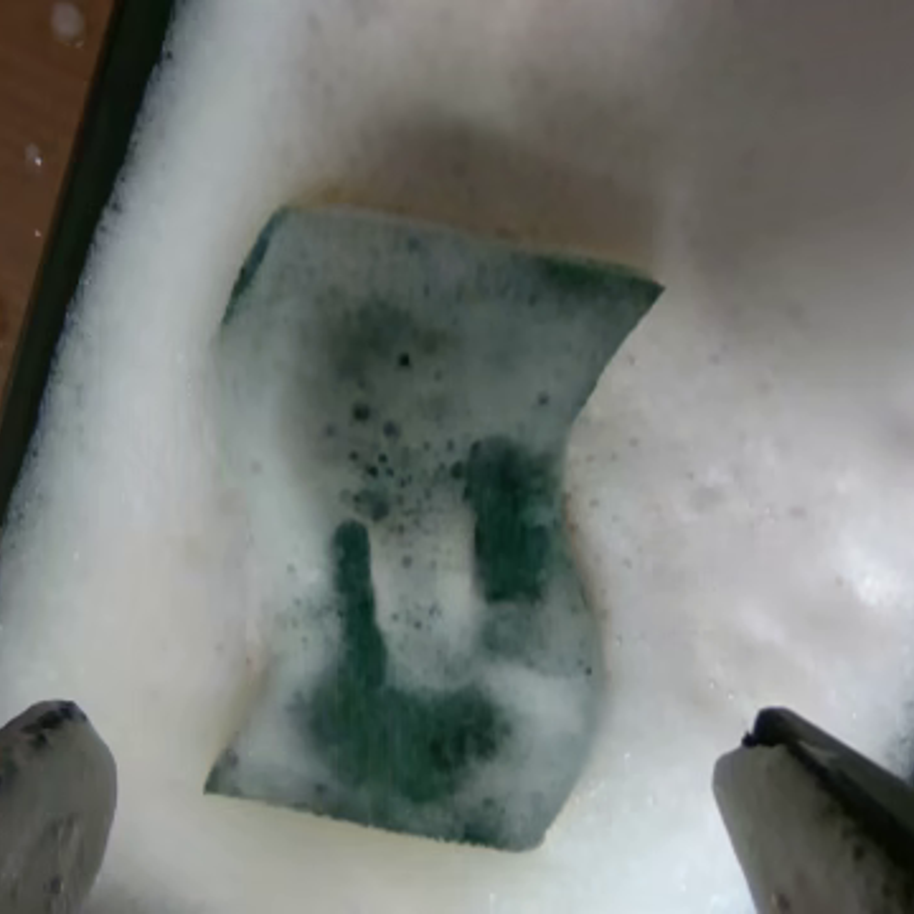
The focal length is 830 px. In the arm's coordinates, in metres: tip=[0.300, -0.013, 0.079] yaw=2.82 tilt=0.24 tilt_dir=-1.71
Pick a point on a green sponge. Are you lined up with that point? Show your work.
Green sponge: at (422, 531)
Where the gripper would land: (425, 555)
Offset right in the picture ~ -0.001 m
Offset up in the picture ~ 0.005 m
Picture right, in the arm's axes = (cos(yaw), sin(yaw)) = (cos(2.82), sin(2.82)) = (-0.949, 0.316)
Picture up, in the arm's axes = (-sin(yaw), cos(yaw)) = (-0.316, -0.949)
Move = offset right * picture right + offset up * picture up = -0.001 * (-0.949, 0.316) + 0.005 * (-0.316, -0.949) = (-0.001, -0.005) m
Goal = tip + move = (0.300, -0.013) + (-0.001, -0.005) = (0.299, -0.018) m
Length of the move = sqrt((-0.001)**2 + (-0.005)**2) = 0.005 m
Lined up (within 0.02 m)? 0.005 < 0.02, so yes
